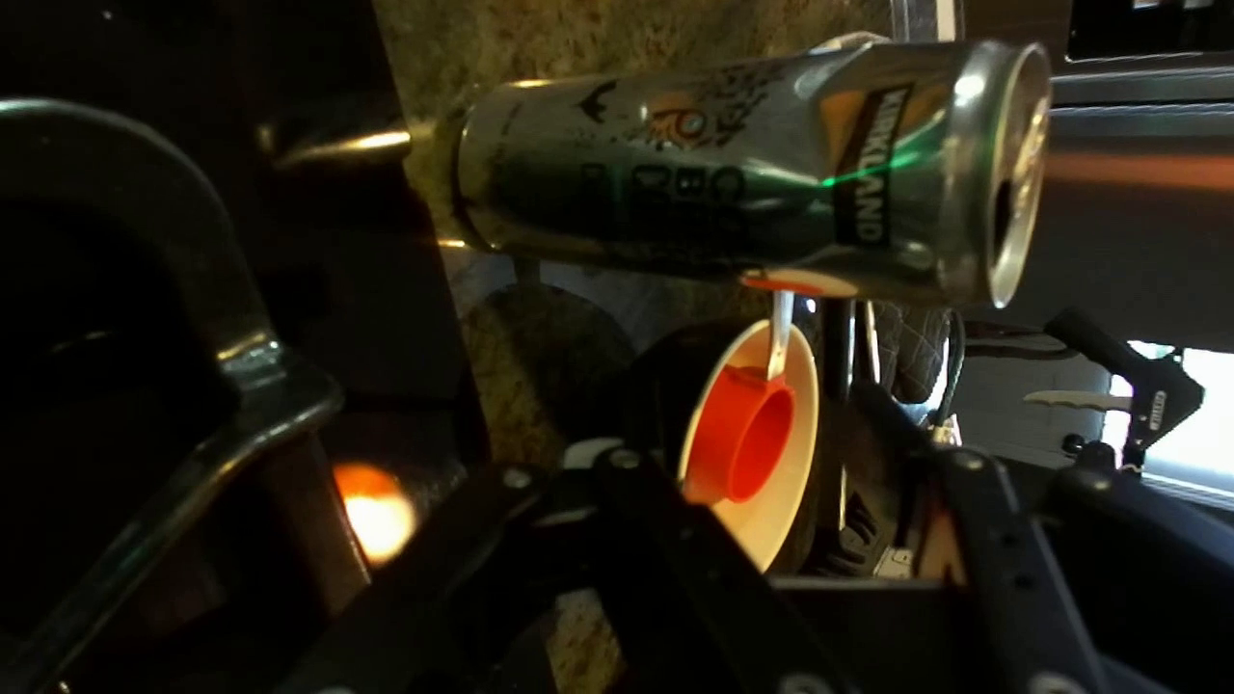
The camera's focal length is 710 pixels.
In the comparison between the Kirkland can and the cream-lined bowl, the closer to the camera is the Kirkland can.
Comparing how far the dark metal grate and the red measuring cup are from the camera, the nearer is the dark metal grate.
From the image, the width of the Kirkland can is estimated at 5 cm.
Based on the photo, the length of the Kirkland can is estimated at 17 cm.
